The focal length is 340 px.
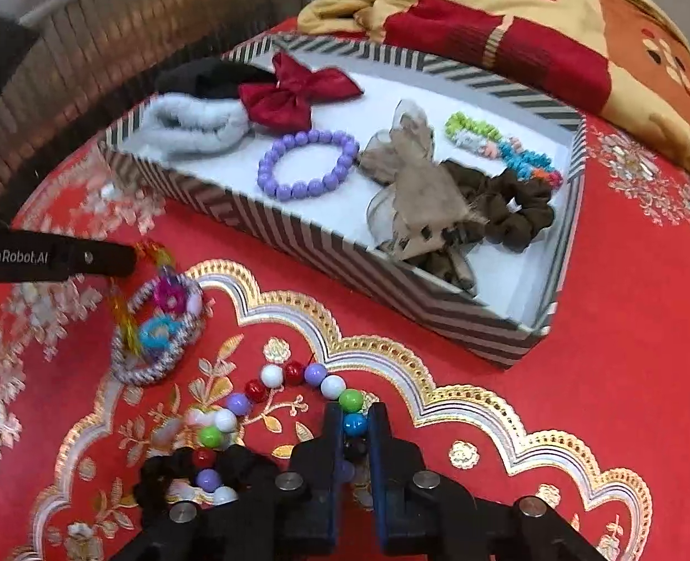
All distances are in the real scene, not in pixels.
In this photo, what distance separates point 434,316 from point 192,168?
0.200 meters

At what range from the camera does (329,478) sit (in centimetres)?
7.8

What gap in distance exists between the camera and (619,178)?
0.722 feet

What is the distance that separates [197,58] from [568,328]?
2.190ft

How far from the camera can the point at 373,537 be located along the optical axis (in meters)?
0.101

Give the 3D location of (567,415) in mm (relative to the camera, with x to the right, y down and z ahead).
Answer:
(100, 57, 121)

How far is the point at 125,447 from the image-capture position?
0.400ft

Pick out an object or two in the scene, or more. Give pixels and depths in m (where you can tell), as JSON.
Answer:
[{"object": "black scrunchie", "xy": [160, 479], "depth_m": 0.112}, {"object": "multicolored bead bracelet", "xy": [272, 376]}, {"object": "striped tray", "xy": [288, 221], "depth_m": 0.143}]

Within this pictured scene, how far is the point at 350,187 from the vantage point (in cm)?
20.0

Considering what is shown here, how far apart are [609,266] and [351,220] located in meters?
0.162

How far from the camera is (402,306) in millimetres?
143

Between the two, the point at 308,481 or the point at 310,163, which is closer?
the point at 308,481

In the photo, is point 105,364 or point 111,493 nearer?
point 111,493

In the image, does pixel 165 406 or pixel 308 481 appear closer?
pixel 308 481

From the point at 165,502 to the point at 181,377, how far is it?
0.058 metres

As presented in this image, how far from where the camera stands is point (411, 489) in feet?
0.228

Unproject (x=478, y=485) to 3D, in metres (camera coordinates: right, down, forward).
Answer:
(0.053, 0.079, 0.109)

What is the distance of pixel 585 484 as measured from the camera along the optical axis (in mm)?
102
